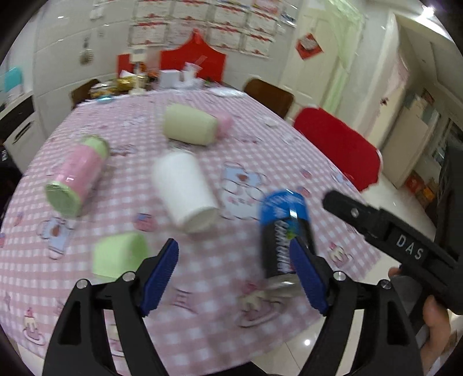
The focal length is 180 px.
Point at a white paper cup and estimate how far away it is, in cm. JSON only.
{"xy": [179, 180], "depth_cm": 19.7}
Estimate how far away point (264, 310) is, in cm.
16.2
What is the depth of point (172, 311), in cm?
14.4
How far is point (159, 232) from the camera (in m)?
0.207
